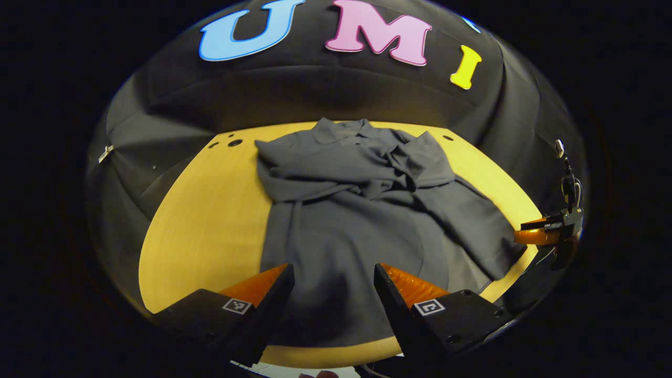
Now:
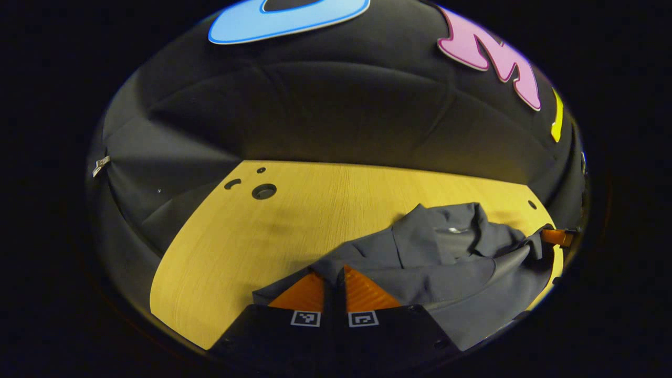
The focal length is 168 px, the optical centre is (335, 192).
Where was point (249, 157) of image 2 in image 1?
[221, 130]
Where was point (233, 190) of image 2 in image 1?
[215, 148]
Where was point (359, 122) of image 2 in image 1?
[285, 97]
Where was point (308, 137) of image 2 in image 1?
[258, 110]
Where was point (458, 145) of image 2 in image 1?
[353, 100]
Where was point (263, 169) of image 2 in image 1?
[231, 137]
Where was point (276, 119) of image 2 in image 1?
[239, 102]
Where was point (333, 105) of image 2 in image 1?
[270, 90]
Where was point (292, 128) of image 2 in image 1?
[248, 106]
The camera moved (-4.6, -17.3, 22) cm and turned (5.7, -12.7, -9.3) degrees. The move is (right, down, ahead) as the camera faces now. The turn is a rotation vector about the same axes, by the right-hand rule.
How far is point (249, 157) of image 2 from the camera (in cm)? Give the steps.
Match in image 1: (221, 130)
Lens distortion: too large to triangulate
Depth by eye ≈ 40.1 cm
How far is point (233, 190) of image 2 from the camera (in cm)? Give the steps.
Match in image 1: (215, 148)
Lens distortion: too large to triangulate
Depth by eye ≈ 33.3 cm
